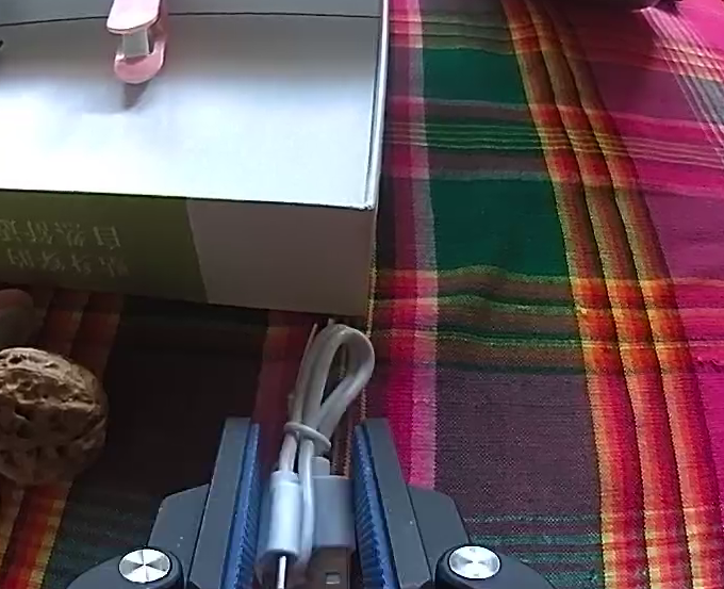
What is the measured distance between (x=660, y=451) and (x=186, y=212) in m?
0.117

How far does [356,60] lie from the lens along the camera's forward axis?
8.69 inches

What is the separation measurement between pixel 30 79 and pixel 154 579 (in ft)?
0.678

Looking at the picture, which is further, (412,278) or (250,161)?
(250,161)

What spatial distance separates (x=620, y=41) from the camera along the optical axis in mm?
247

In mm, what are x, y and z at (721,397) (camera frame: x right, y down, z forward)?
(90, 26, 145)

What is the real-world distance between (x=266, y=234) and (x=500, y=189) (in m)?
0.081

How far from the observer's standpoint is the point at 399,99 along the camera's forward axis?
0.693 ft

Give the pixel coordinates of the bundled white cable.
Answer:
(315, 465)

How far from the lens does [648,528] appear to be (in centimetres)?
12.5

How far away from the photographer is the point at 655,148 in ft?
0.667

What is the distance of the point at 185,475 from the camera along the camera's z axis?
0.129 meters

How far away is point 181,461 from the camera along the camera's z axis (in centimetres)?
13.1

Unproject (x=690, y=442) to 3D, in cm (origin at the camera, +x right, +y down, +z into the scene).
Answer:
(7.7, 3.5, 13.7)

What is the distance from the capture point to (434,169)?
0.190 meters

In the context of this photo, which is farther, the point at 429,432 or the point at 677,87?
the point at 677,87

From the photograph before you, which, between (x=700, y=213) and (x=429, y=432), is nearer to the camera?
(x=429, y=432)

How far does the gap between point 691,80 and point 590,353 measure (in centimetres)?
15.3
